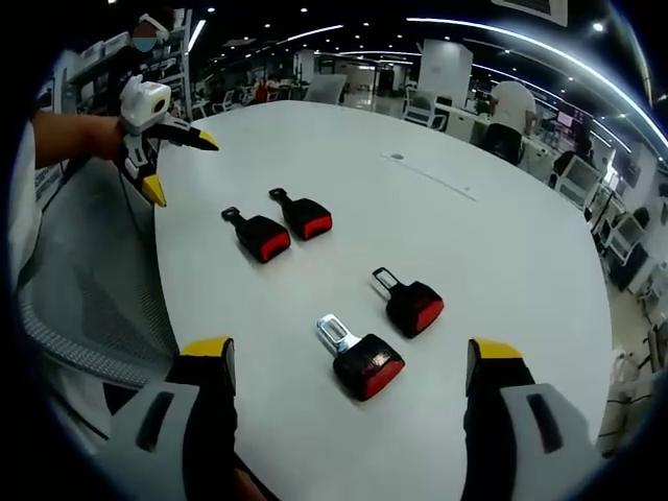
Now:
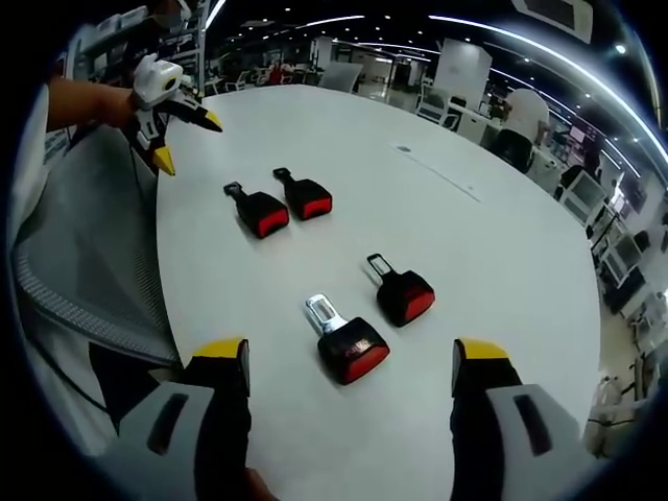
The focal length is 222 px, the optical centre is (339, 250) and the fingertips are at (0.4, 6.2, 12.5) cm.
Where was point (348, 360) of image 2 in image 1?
[365, 376]
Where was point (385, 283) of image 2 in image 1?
[393, 296]
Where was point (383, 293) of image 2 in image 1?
[392, 307]
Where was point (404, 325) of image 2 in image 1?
[415, 336]
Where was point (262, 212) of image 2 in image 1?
[262, 236]
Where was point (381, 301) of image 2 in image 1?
[391, 314]
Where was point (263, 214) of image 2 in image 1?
[264, 238]
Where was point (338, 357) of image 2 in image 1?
[355, 375]
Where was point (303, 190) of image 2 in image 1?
[301, 210]
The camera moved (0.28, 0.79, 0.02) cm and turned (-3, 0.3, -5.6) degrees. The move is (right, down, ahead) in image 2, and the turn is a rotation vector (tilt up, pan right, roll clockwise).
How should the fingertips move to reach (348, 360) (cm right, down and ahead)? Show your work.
Match in image 1: (365, 376)
Lens distortion: too large to triangulate
Depth by eye ≈ 16.7 cm
Right of the camera ≈ 0.8 cm
Down from the camera ≈ 9.0 cm
From the fingertips = (right, down, depth) - fingertips = (0.8, 9.0, 16.7) - (0.4, 6.2, 12.5) = (0.4, 2.8, 4.2) cm
Between the fingers? no
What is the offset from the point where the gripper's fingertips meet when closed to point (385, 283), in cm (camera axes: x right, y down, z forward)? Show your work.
Match in image 1: (393, 296)
Lens distortion: small
Without the rotation = (393, 296) rotated by (3, -0.3, 5.6) degrees = (387, 289)
Disparity in y = 289 - 283 = 6 px, too small to triangulate
Depth by eye ≈ 23.5 cm
Right of the camera = (x - centre x) × depth / focal length = (385 - 339) × 23.5 / 222 = 4.9 cm
Down from the camera = (y - centre y) × depth / focal length = (283 - 250) × 23.5 / 222 = 3.5 cm
From the fingertips = (right, down, depth) - fingertips = (4.9, 3.5, 23.5) - (0.4, 6.2, 12.5) = (4.5, -2.7, 11.0) cm
Between the fingers? no
